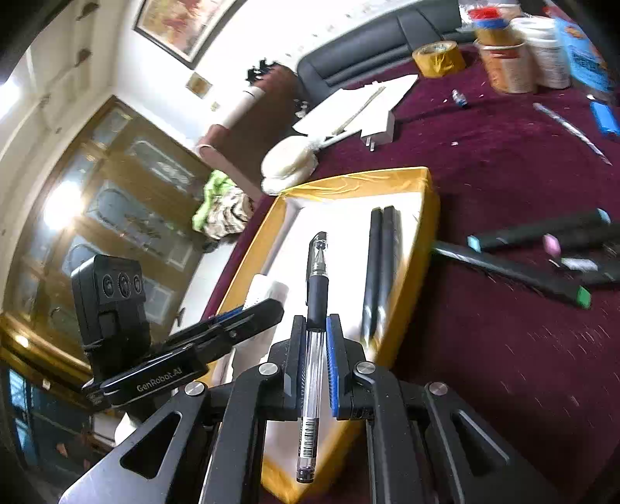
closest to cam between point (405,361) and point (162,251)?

point (405,361)

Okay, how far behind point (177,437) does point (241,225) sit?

roughly 1.776 metres

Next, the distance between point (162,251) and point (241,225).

roughly 1.549 metres

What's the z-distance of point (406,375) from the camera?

roughly 0.155 metres

